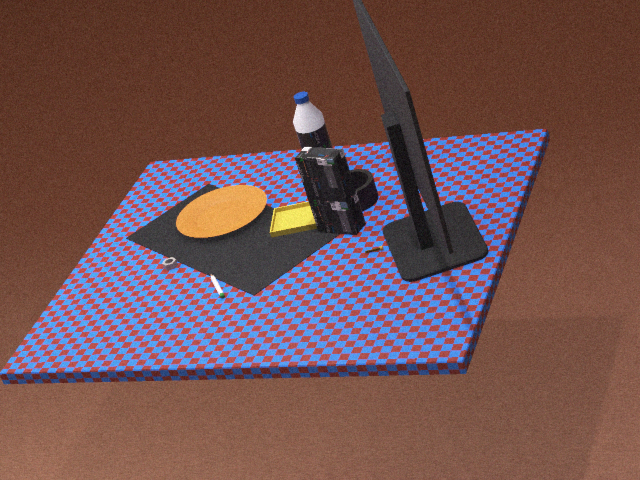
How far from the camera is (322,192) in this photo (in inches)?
122.85

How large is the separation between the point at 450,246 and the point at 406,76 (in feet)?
7.904

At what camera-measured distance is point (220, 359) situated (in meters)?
2.910

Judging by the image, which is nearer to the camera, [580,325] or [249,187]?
[249,187]

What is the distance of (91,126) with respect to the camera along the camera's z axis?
5.428 meters

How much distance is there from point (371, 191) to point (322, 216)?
0.124 metres

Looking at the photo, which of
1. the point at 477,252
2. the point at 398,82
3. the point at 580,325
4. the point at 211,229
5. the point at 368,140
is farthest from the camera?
the point at 368,140

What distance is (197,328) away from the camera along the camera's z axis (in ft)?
9.902

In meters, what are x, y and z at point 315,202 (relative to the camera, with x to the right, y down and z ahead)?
(-0.009, -0.074, 3.147)

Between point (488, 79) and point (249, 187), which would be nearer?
point (249, 187)

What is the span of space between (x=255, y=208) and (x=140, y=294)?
0.316 m

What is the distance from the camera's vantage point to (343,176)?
3088mm

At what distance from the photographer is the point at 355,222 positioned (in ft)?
10.288

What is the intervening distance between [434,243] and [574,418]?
0.677m

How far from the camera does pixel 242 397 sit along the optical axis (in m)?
3.871

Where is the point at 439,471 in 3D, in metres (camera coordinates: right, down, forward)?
(0.257, 0.499, 3.446)

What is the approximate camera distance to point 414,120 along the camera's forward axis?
2.622 m
